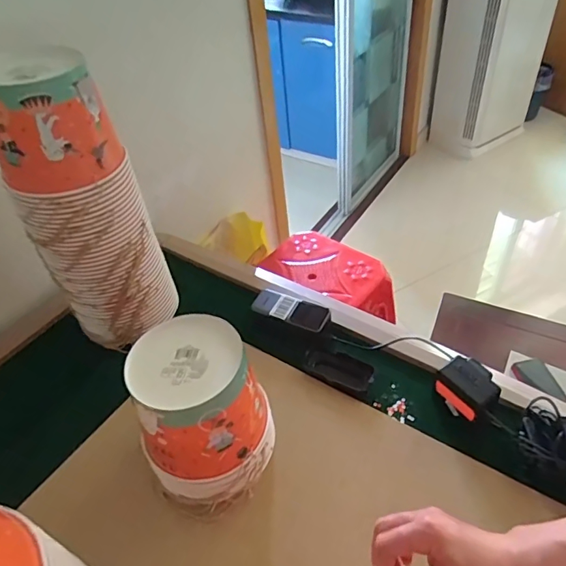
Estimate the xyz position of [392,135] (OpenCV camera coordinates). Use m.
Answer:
(0.609, -0.818, 2.545)

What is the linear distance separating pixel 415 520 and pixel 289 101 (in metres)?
2.366

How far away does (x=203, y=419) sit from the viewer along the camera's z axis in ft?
1.652

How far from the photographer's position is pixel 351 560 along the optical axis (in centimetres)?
54.6

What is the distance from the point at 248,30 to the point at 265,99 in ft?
0.597

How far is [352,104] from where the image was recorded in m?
2.039

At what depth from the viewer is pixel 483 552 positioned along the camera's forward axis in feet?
1.200

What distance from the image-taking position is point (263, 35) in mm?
1268

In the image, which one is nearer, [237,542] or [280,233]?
[237,542]

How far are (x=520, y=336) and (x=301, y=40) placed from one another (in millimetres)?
1671

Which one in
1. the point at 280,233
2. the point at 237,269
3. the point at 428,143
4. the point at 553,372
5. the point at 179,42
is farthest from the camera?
the point at 428,143

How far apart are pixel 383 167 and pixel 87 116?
6.711 feet

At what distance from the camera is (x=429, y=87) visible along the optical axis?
257.4 centimetres

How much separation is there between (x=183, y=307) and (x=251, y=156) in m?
0.708

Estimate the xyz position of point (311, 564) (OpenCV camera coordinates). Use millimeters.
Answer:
(33, 324, 548)

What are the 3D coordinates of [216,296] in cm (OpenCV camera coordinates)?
(-12.1, 2.4, 86.9)

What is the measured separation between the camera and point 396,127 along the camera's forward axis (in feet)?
8.346

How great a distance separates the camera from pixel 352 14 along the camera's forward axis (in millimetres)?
1843

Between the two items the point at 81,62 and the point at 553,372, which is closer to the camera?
the point at 81,62

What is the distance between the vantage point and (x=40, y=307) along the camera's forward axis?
891mm

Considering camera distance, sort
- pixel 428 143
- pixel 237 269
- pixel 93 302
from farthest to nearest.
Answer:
1. pixel 428 143
2. pixel 237 269
3. pixel 93 302

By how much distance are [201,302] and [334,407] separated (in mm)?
324

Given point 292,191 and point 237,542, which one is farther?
point 292,191
